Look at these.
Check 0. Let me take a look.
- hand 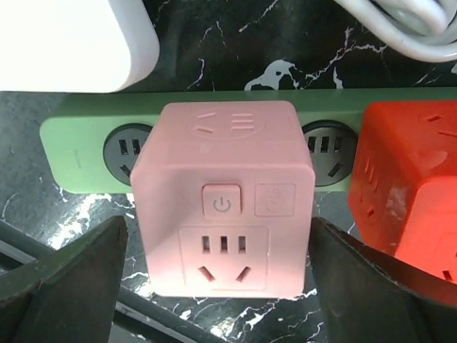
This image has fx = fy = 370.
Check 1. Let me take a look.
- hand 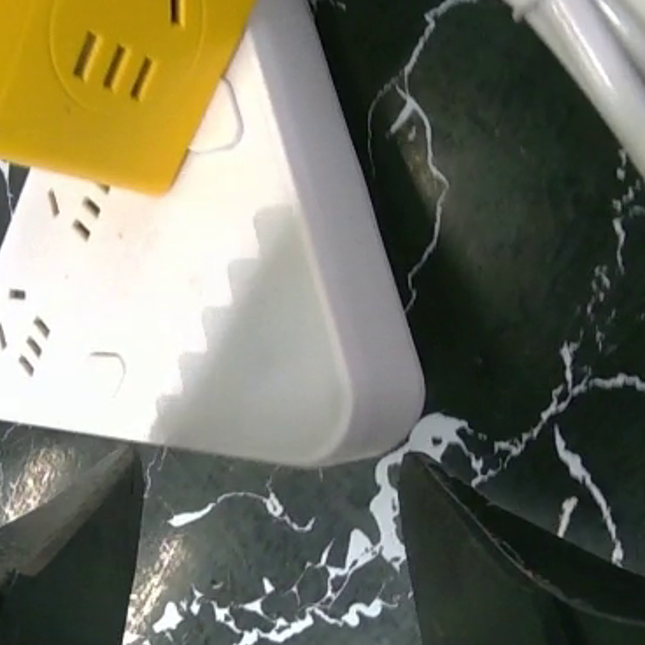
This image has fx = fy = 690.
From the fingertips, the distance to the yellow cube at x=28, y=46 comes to nine centimetres.
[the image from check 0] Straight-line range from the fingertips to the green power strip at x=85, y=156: eight centimetres.
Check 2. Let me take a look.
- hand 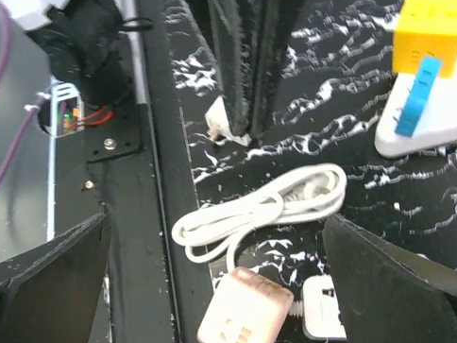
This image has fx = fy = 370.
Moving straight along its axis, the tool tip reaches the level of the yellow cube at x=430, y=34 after twenty-four centimetres.
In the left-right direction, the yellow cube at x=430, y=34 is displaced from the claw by twenty centimetres right.
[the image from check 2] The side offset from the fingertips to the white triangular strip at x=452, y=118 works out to twenty-three centimetres right.
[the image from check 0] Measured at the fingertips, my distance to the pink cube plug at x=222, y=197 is three centimetres.
